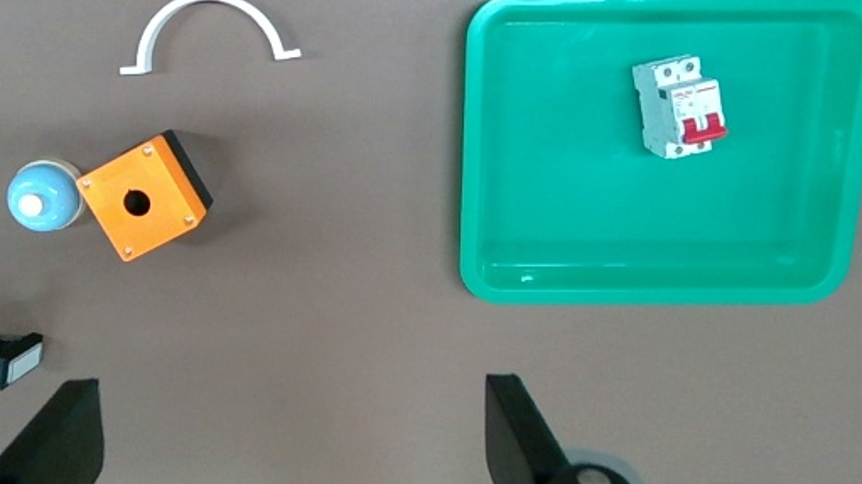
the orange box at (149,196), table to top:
6.5cm.
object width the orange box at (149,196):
8.3cm.
